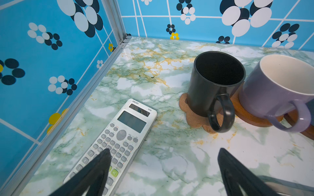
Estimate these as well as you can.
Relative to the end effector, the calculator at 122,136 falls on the left.
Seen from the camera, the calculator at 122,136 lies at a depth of 0.209 meters.
